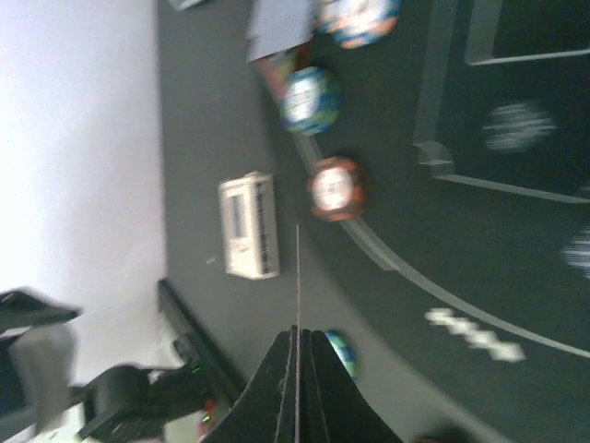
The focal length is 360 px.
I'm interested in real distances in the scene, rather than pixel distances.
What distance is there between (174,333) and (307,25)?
1.907ft

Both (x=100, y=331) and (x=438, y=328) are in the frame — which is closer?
(x=438, y=328)

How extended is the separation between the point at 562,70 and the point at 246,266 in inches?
10.31

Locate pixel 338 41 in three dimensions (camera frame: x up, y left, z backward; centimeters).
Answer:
(11.1, -2.9, -22.0)

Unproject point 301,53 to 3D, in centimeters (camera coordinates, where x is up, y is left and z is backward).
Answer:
(11.8, -0.7, -25.1)

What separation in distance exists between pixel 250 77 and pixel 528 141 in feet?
0.824

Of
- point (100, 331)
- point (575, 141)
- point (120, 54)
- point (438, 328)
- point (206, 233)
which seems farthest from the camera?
point (100, 331)

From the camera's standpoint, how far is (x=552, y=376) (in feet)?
0.453

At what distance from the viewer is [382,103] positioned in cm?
19.8

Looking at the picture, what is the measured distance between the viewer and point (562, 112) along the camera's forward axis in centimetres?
12.8

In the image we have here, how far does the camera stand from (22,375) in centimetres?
25.7

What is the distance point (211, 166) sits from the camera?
43.1 cm

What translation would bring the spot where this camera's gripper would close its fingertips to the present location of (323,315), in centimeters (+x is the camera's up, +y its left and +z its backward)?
(-3.5, -2.1, -17.0)

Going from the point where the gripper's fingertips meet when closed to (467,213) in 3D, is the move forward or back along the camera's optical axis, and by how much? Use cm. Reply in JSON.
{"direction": "forward", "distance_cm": 6.6}

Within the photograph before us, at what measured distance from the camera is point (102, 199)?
0.678m

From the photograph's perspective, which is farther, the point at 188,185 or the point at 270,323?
the point at 188,185

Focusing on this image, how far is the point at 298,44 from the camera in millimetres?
230

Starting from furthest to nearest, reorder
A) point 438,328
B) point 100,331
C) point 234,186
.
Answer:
point 100,331, point 234,186, point 438,328

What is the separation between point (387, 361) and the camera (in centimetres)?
21.5

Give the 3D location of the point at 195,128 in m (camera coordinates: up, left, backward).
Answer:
(0.122, 0.124, -0.467)

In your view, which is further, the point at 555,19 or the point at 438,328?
the point at 438,328

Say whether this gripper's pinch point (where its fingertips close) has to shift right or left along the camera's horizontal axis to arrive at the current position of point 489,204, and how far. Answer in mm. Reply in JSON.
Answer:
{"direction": "right", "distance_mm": 82}

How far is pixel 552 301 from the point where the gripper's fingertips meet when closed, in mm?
105

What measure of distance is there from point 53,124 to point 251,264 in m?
0.514

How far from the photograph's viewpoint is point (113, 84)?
25.41 inches

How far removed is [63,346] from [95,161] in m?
0.479

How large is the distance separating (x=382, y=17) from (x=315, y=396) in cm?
19.1
